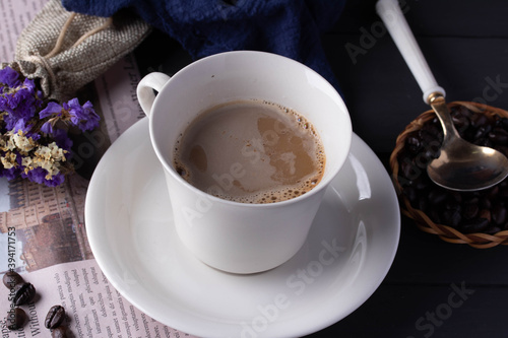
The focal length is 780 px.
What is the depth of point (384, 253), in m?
0.359
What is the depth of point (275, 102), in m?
0.381
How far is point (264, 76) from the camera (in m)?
0.366
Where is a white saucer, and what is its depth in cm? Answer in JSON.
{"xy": [226, 295], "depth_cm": 35.2}
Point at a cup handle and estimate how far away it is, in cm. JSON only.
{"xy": [149, 88], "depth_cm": 35.3}
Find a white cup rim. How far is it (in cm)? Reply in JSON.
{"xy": [235, 203], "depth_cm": 30.6}
